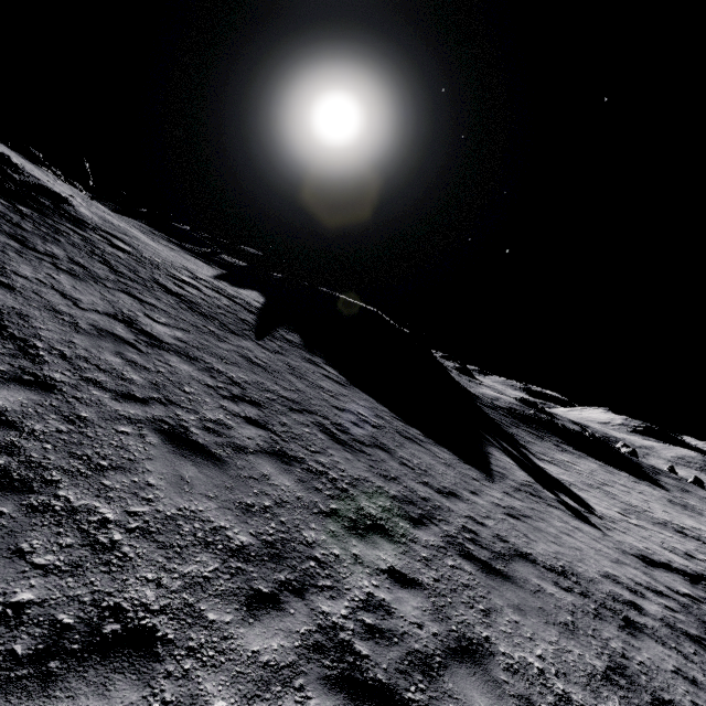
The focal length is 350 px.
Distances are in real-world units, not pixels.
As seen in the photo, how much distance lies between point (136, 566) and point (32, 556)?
843 mm

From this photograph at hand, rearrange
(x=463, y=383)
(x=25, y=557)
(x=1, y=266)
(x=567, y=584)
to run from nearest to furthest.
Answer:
1. (x=25, y=557)
2. (x=567, y=584)
3. (x=1, y=266)
4. (x=463, y=383)

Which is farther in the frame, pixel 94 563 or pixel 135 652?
pixel 94 563

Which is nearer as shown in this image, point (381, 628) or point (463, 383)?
point (381, 628)

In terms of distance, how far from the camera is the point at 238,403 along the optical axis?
26.7 ft

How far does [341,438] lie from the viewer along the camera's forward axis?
9305 millimetres

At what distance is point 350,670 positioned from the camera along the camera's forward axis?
3555 mm

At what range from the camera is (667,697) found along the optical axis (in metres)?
5.48

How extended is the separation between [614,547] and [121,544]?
1431 cm

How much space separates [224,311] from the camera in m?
16.2

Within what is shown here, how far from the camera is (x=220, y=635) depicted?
3291 mm

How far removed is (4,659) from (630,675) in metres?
8.05

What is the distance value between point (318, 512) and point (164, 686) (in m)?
3.19

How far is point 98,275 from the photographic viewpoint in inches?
461

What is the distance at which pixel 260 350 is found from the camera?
1333 centimetres

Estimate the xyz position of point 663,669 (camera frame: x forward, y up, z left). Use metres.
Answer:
(6.18, -5.53, -5.43)

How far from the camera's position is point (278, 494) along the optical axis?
570cm

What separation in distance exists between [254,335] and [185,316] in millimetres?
3052

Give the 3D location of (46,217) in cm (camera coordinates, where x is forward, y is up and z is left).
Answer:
(1541, 590, 1337)

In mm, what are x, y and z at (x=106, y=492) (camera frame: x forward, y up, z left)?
(4113, -1626, 2873)

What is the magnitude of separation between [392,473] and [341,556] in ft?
12.7

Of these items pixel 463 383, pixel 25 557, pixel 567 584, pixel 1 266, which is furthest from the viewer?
pixel 463 383

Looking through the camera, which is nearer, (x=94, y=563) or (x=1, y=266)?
(x=94, y=563)
